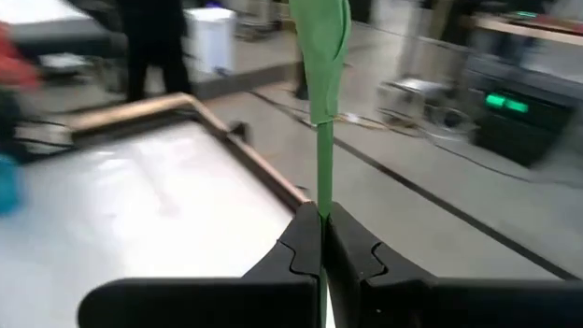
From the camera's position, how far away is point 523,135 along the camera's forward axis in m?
2.149

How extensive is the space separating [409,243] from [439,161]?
910 mm

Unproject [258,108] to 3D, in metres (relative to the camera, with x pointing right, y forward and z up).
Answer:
(-0.320, 2.947, 0.532)

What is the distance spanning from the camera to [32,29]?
0.911 meters

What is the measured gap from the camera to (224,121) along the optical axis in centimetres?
273.0

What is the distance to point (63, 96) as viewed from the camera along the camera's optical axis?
2517 mm

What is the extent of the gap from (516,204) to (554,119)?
0.686 meters

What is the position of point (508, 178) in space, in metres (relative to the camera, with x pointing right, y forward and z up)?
(1.492, 2.055, -0.096)

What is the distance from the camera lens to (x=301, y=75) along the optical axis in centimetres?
309.2

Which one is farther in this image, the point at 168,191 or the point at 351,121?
the point at 351,121

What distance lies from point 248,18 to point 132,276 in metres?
5.288

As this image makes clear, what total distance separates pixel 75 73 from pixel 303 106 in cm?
211.3

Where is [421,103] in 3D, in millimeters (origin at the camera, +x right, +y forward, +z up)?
(1291, 2994, 601)

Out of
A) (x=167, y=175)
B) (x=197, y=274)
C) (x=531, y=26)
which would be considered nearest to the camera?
(x=197, y=274)

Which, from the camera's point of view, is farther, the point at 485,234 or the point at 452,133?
the point at 452,133

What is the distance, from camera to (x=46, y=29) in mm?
931

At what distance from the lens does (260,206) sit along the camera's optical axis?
0.540 meters

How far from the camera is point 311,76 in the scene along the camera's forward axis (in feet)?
0.298

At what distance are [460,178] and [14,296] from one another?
7.310 ft

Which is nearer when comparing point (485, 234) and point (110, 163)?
point (110, 163)

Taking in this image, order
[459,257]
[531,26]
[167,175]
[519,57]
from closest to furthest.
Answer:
1. [167,175]
2. [459,257]
3. [531,26]
4. [519,57]

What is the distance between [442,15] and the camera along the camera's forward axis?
2.599 meters

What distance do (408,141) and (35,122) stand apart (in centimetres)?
234.0
